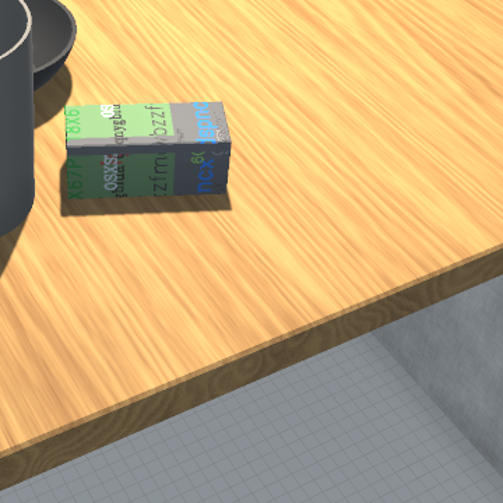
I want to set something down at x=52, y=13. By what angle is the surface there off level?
~68°
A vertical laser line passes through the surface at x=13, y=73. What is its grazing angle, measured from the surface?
~1°
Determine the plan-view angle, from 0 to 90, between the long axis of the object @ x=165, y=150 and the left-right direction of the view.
~9°
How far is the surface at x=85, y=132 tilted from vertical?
~90°
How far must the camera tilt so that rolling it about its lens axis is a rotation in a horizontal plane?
~46°
